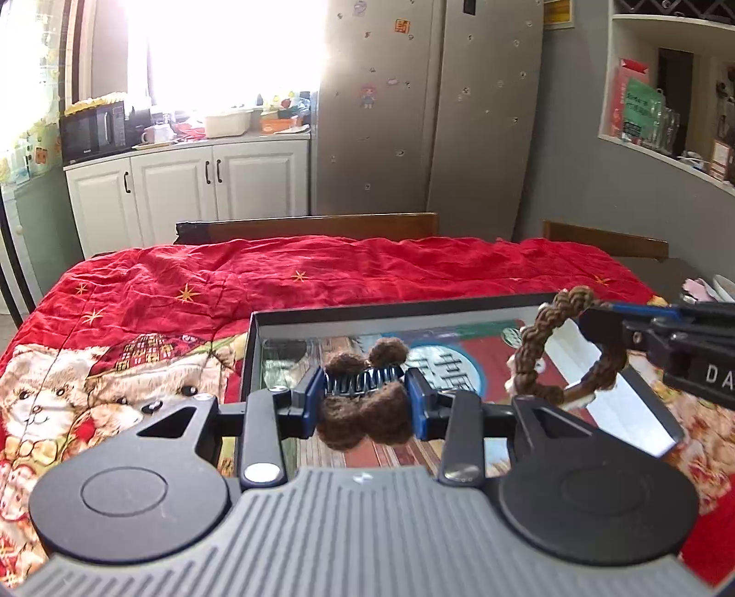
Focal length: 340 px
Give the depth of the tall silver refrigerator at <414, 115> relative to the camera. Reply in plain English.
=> Roughly 1.147 m.
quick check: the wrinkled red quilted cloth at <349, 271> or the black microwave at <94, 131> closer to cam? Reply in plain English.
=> Going with the wrinkled red quilted cloth.
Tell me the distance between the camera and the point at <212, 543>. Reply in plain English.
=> Roughly 0.039 m from the viewpoint.
